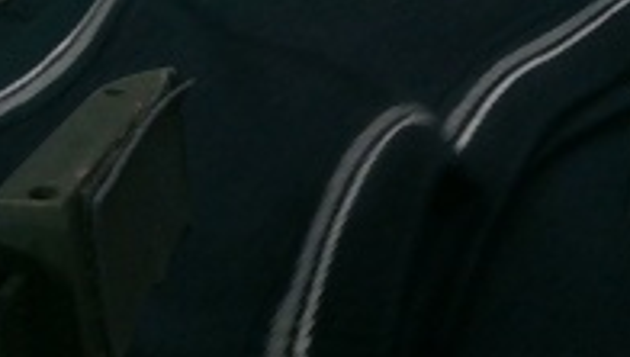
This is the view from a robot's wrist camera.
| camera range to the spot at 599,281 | 13cm |
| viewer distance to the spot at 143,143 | 9cm |
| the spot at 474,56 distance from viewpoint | 18cm |
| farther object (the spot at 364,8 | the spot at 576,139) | the spot at 364,8 |
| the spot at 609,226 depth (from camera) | 15cm |
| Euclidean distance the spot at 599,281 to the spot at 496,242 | 2cm |
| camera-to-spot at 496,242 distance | 15cm |
